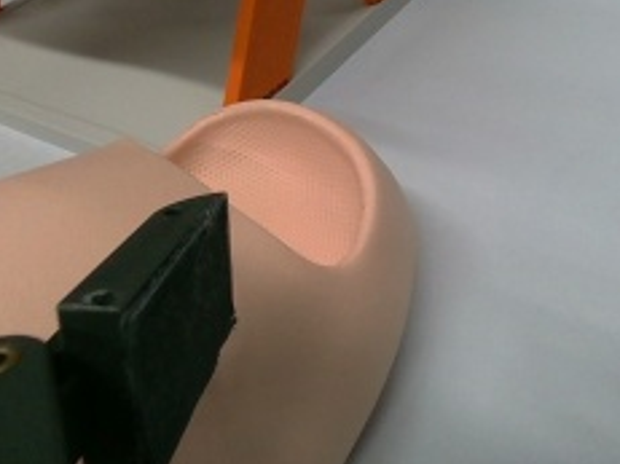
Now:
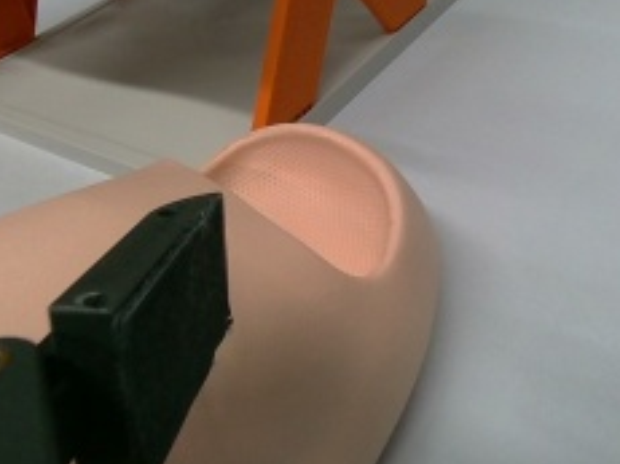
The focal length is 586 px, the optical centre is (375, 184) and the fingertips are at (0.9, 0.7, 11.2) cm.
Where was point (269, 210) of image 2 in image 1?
[234, 193]
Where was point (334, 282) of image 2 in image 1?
[300, 272]
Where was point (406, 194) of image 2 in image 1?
[381, 175]
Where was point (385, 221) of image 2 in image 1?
[357, 205]
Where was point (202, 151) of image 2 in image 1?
[168, 129]
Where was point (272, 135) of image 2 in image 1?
[242, 112]
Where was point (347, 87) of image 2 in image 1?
[325, 61]
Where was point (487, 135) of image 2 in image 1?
[469, 112]
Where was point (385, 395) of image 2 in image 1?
[361, 382]
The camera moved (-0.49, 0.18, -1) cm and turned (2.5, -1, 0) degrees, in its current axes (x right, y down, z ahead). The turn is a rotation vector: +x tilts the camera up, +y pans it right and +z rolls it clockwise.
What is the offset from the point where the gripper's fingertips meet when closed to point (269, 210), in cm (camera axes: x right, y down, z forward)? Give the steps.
Same point in image 1: (234, 193)
Lens distortion: small, but the parallax is too slight for a reliable depth
Estimated depth: about 20.1 cm
Right of the camera = (x - centre x) * depth / focal length = (269 - 375) * 20.1 / 586 = -3.6 cm
Down from the camera = (y - centre y) * depth / focal length = (210 - 184) * 20.1 / 586 = 0.9 cm
Offset = (right, down, depth) - fingertips = (-3.6, 0.9, 20.1) - (0.9, 0.7, 11.2) = (-4.5, 0.2, 8.9) cm
Would the fingertips close on that exact spot? no
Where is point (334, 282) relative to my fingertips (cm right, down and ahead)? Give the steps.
Same point in image 1: (300, 272)
Lens distortion: small
Without the rotation = (300, 272) rotated by (-2.5, 1, 0) degrees = (310, 298)
Shift in x = 310 - 334 = -24 px
Pixels from centre = 310 - 375 = -65 px
Depth = (focal length * move right - pixels from centre * move ahead) / shift = (586 * (-0.49) - (-65) * (-1)) / (-24) = (-287.14 - 65) / (-24) = -352.14 / (-24) = 14.7 cm
Right of the camera = (x - centre x) * depth / focal length = (334 - 375) * 14.7 / 586 = -1.0 cm
Down from the camera = (y - centre y) * depth / focal length = (282 - 184) * 14.7 / 586 = 2.5 cm
Offset = (right, down, depth) - fingertips = (-1.0, 2.5, 14.7) - (0.9, 0.7, 11.2) = (-1.9, 1.8, 3.5) cm
Would the fingertips close on that exact spot? no
